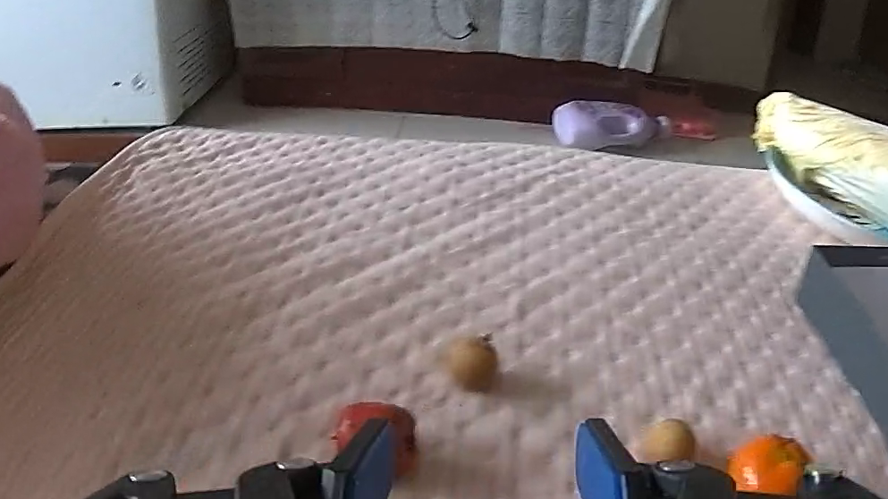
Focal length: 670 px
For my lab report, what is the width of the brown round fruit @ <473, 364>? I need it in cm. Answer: 2.7 centimeters.
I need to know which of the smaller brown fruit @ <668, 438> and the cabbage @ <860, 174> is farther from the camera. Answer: The cabbage.
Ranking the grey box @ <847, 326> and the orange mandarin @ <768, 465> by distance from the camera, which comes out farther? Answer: The grey box.
